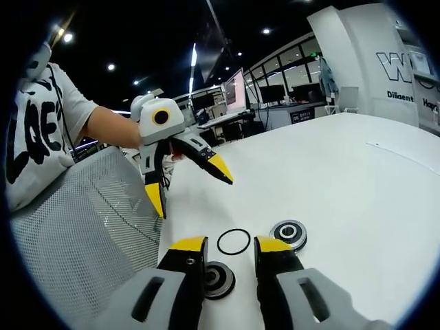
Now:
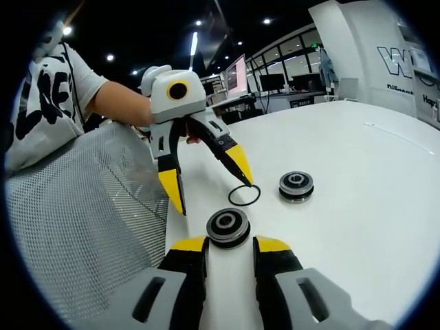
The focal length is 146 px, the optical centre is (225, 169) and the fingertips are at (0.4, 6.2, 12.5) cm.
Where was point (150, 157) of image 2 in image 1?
[139, 176]
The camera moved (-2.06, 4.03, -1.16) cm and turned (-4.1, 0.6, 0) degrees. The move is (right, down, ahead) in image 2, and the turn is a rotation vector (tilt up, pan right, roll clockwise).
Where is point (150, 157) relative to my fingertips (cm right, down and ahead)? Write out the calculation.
Match in image 1: (139, 176)
Lens distortion: too large to triangulate
Estimated depth: about 30.3 cm
Right of the camera: about -17.0 cm
Down from the camera: about -2.8 cm
Offset = (right, down, depth) - fingertips = (-17.0, -2.8, 30.3) - (0.4, 6.2, 12.5) = (-17.4, -9.0, 17.8) cm
Is that point where the fingertips would close? no
